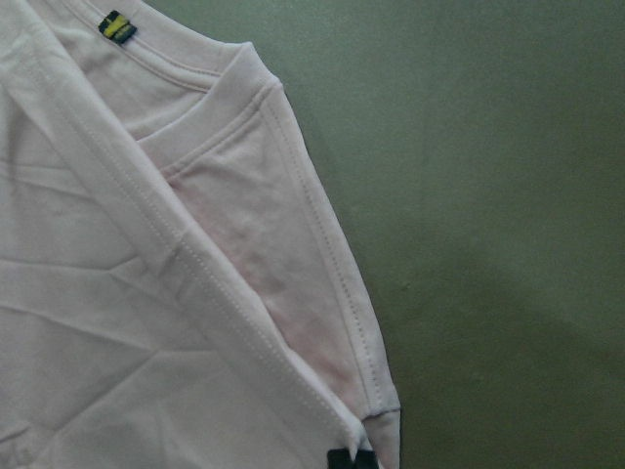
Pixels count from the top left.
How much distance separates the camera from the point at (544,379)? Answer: It's about 15.6cm away.
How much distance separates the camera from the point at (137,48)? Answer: It's about 20.1cm away.
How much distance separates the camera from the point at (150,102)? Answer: It's about 19.8cm away.
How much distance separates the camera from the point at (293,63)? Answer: It's about 18.9cm away.
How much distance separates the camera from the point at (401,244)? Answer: It's about 17.1cm away.
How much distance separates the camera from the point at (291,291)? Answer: It's about 17.6cm away.
